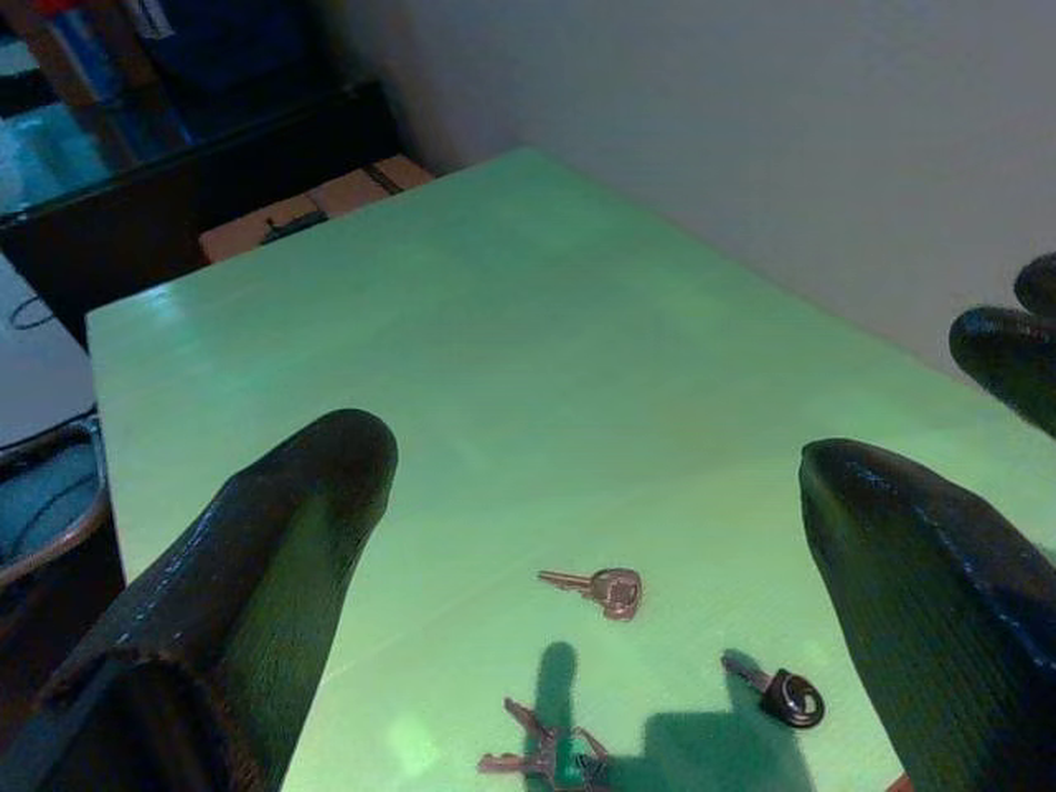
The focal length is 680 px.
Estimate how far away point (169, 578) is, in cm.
6.4
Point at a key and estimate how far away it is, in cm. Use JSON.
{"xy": [789, 700], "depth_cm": 28.3}
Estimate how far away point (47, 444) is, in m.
0.84
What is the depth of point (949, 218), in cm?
35.0
